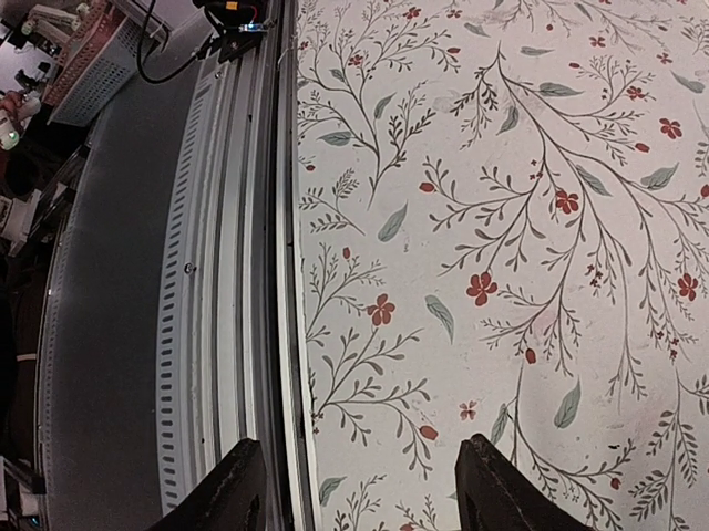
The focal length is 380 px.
Give me the range from the camera to the surface at (256, 398). I need it in cm. A rough figure will do. Format: JSON -> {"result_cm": 26}
Give the depth of the surface at (632, 416) relative to the camera. I need it in cm. A rough figure will do. Format: JSON -> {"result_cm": 15}
Report the depth value at the surface at (472, 448). I need it in cm. A rough figure will do. Format: JSON -> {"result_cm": 9}
Does the camera see the surface at (184, 144) from a shorter distance than the surface at (507, 41)? Format: JSON -> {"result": false}
Length of the straight line joining the surface at (184, 144) and the surface at (472, 448) in cm? A rough figure will do. Format: JSON -> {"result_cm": 45}
Depth of the surface at (187, 282) from the viewer in cm? A rough figure will do. Format: JSON -> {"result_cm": 33}
What distance is the surface at (57, 210) from the camera at in cm? A rough figure will do. Format: JSON -> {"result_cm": 60}
